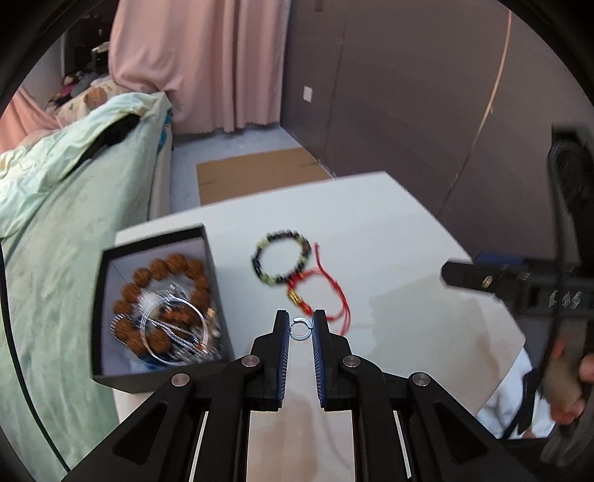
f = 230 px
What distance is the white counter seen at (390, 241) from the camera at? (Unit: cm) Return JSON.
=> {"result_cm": 26.0}
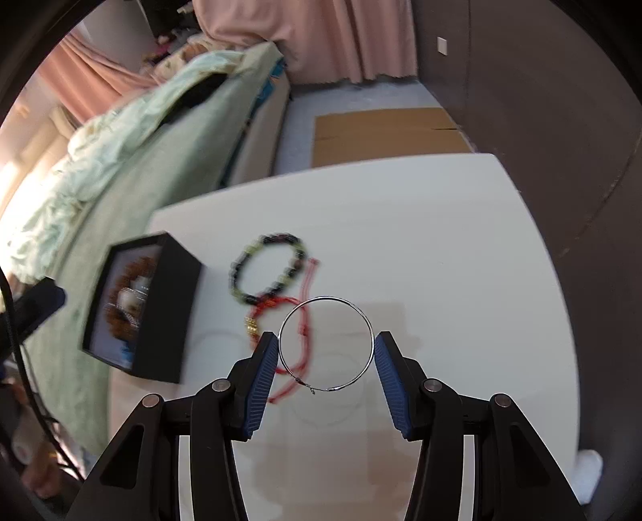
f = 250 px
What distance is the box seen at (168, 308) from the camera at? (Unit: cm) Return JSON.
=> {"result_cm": 17.2}
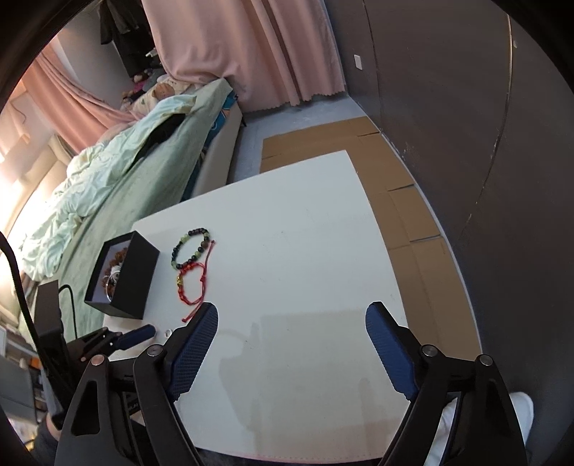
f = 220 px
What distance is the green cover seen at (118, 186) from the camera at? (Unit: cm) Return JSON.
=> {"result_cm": 56.5}
